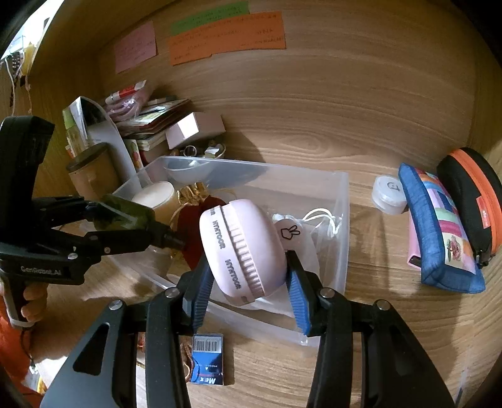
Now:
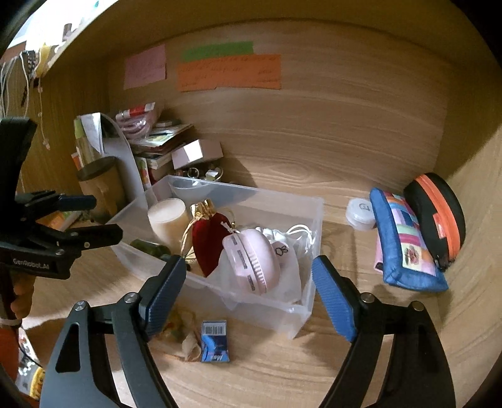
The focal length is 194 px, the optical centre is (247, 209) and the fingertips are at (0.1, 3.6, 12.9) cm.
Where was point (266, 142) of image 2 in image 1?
[274, 111]
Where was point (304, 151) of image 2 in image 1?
[318, 119]
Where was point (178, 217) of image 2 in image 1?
[164, 203]
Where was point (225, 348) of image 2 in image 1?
[219, 369]
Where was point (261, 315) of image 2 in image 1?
[267, 328]
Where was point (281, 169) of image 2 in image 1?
[292, 141]
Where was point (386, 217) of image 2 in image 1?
[421, 199]
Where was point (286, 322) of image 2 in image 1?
[298, 336]
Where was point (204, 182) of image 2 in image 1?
[202, 160]
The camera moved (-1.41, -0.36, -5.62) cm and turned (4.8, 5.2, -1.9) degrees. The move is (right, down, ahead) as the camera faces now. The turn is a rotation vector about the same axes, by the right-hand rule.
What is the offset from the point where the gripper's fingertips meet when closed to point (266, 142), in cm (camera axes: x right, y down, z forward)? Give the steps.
Same point in image 1: (274, 111)
Lens distortion: too large to triangulate
Depth ≈ 34.0 cm
Right of the camera ≈ 3.4 cm
Down from the camera ≈ -12.1 cm
From the fingertips = (right, down, depth) − fingertips = (3.4, -12.1, 34.0) − (0.1, 3.6, 12.9) = (3.3, -15.7, 21.1) cm
Would closing now pinch that exact spot? no
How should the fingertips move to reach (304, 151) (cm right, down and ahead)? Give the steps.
Same point in image 1: (318, 119)
Lens distortion: too large to triangulate
Depth ≈ 32.5 cm
Right of the camera ≈ 10.1 cm
Down from the camera ≈ -10.3 cm
From the fingertips = (right, down, depth) − fingertips = (10.1, -10.3, 32.5) − (0.1, 3.6, 12.9) = (10.0, -13.9, 19.6) cm
Would closing now pinch that exact spot? no
